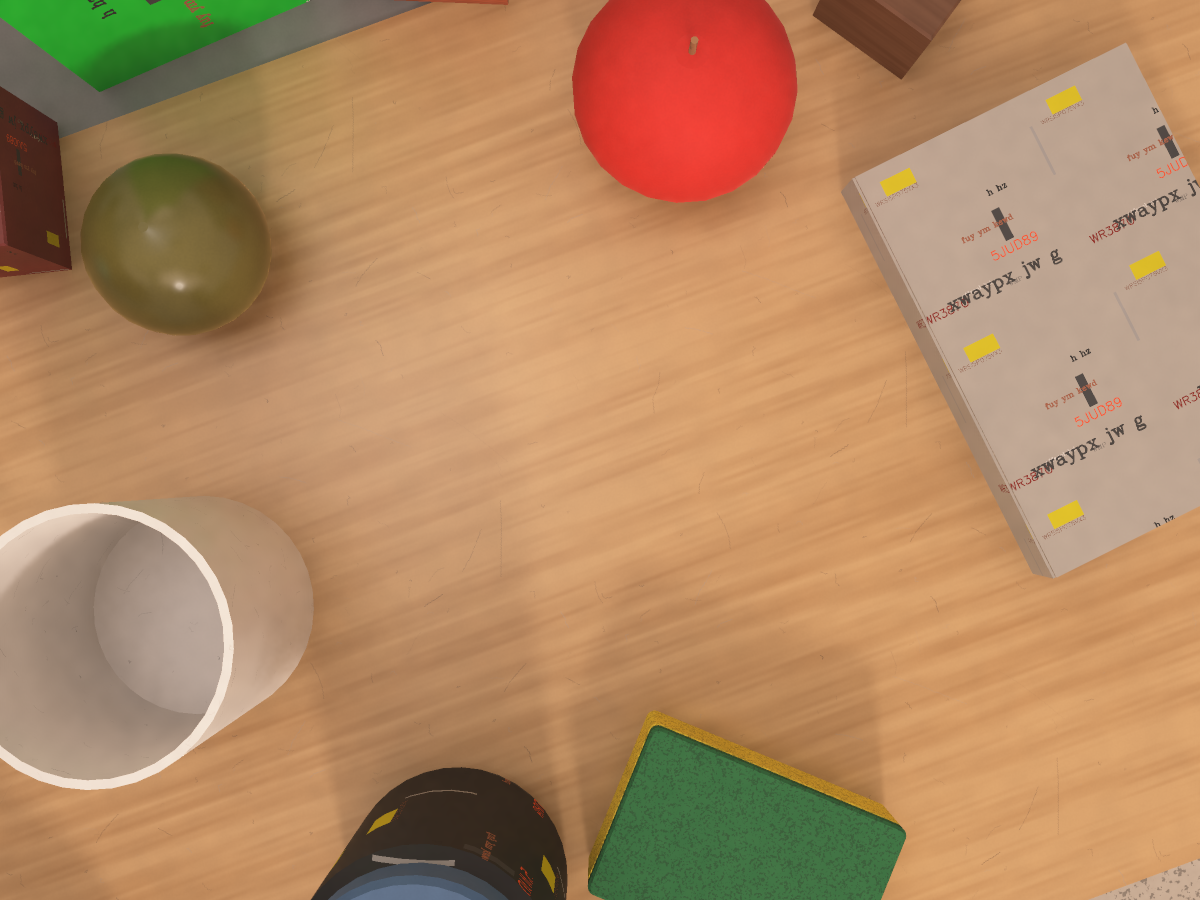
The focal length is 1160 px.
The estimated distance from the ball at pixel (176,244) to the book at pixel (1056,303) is 32 centimetres.
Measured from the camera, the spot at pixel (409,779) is 45 centimetres away.
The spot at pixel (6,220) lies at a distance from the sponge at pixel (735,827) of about 34 centimetres.
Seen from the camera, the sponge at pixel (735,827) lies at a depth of 43 centimetres.
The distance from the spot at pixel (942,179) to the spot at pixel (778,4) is 10 centimetres.
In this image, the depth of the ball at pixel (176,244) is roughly 40 centimetres.
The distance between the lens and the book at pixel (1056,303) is 44 centimetres.
